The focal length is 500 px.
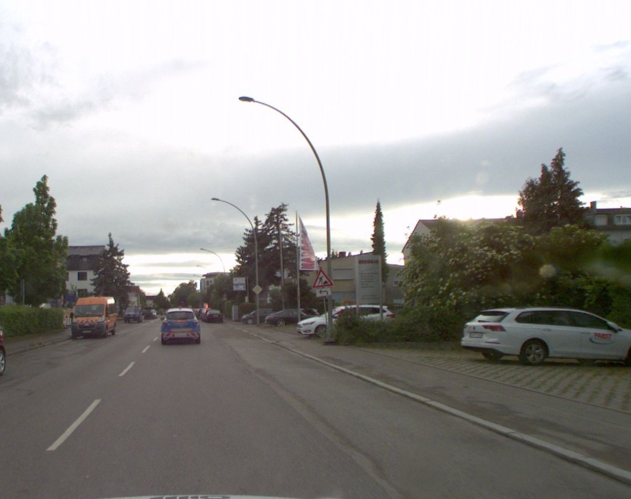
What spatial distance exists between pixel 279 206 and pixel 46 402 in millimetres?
48457

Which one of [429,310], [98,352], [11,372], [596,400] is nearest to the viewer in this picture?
[596,400]

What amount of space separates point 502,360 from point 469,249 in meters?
6.75

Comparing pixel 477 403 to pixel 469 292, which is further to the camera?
pixel 469 292

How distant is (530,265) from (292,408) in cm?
1608

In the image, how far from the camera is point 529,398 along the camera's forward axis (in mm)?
8627

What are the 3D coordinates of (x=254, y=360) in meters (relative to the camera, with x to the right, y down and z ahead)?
(-1.74, 3.12, 14.36)

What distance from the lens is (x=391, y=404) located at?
8.18m

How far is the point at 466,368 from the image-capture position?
1226 centimetres

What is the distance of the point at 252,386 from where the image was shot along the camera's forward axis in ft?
31.1

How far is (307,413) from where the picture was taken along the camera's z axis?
7.22 m

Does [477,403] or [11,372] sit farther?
[11,372]

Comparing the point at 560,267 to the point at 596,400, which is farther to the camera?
the point at 560,267

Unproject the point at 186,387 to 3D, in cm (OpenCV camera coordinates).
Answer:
(-239, 255, 906)

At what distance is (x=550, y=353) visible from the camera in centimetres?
1436

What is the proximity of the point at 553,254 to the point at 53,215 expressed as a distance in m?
28.1

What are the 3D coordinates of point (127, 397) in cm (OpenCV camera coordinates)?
(-320, 250, 805)

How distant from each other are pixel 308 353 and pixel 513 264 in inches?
336

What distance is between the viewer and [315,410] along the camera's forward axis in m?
7.46

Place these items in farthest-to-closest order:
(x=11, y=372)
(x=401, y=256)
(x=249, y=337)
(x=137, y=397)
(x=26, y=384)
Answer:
1. (x=401, y=256)
2. (x=249, y=337)
3. (x=11, y=372)
4. (x=26, y=384)
5. (x=137, y=397)

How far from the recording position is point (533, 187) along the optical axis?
45572 millimetres

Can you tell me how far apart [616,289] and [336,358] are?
826 centimetres

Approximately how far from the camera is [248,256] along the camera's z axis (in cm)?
6069
